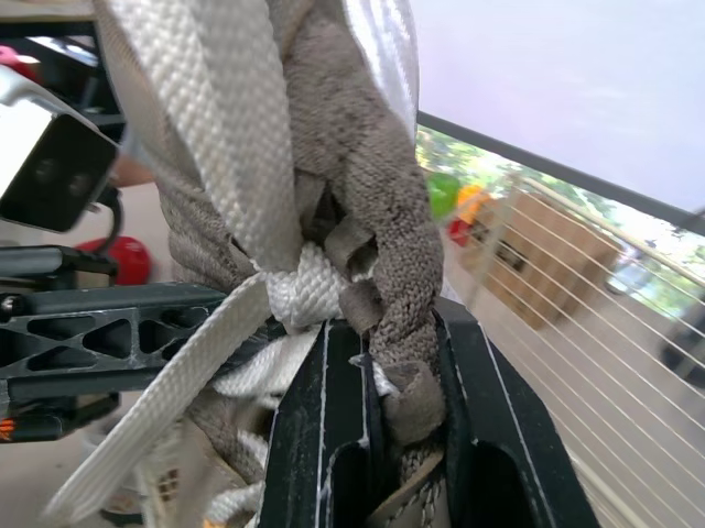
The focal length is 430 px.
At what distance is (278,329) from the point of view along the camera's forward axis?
0.097 m

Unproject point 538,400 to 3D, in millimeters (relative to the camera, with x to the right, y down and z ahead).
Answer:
(28, 20, 64)

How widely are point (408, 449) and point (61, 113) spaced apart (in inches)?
5.35

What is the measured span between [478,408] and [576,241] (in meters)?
0.403

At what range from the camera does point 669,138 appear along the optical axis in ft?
1.766

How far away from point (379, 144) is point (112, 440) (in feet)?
0.275

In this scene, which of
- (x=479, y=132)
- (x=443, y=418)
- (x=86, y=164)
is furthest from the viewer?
(x=479, y=132)

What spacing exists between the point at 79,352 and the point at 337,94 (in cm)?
8.8

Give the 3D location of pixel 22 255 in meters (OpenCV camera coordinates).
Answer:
(-0.099, -0.003, 0.129)

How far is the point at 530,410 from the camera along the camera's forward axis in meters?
0.062

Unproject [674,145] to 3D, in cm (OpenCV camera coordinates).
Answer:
(40.8, -15.0, 53.7)

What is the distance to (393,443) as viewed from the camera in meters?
0.067

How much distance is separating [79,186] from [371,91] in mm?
119

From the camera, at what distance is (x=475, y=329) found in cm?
7.4

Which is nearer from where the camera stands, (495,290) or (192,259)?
(192,259)

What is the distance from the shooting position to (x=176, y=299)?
107 mm

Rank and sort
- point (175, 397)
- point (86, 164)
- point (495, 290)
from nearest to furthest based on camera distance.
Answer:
point (175, 397) < point (86, 164) < point (495, 290)

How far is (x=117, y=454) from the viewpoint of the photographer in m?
0.095

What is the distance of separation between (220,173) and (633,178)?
67.1 centimetres

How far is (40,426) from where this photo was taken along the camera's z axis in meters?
0.112

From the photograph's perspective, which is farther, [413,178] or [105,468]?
[105,468]

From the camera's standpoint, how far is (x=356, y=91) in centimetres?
6.9

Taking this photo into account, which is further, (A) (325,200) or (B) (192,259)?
(B) (192,259)
